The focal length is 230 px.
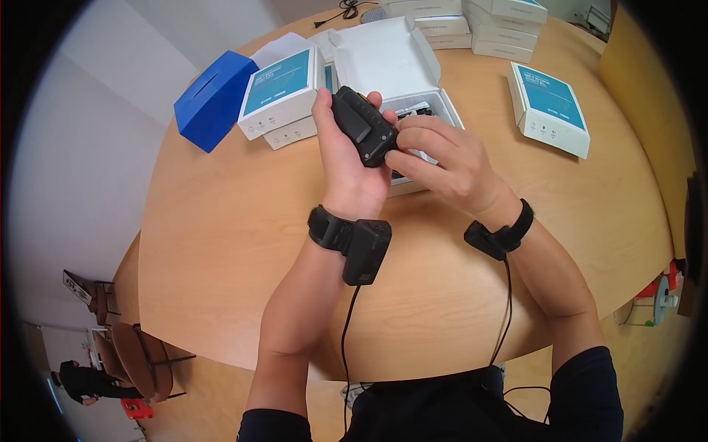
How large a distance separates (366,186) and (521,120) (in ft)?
1.173

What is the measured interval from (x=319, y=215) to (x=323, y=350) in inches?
9.53

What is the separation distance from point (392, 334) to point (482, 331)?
14.5 cm

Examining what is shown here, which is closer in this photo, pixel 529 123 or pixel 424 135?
pixel 424 135

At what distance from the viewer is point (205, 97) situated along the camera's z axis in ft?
1.348

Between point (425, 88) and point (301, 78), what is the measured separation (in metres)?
0.228

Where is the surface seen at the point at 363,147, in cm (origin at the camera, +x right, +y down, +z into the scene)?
(0.7, -8.5, 22.6)

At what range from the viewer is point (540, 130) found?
11.28 inches

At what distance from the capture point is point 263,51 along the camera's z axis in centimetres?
58.8

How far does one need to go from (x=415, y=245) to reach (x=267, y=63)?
66.9 cm

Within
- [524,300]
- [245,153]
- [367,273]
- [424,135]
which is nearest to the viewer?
[424,135]

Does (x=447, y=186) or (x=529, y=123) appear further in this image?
(x=529, y=123)

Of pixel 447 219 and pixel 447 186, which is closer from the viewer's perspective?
pixel 447 186

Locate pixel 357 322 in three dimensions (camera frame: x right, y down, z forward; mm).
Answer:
(3, 149, 340)

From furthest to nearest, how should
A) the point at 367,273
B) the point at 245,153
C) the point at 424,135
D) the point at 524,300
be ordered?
the point at 245,153 > the point at 524,300 > the point at 367,273 > the point at 424,135

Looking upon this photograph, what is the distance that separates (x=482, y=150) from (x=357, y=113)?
135 mm

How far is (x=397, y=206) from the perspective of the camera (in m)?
0.367

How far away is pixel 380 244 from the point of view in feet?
0.641

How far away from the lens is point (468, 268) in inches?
12.39

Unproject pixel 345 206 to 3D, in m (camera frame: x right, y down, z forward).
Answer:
(-0.011, -0.023, 0.224)

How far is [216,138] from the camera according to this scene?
1.639 feet

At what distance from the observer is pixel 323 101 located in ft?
0.708

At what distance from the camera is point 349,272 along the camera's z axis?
0.721 feet
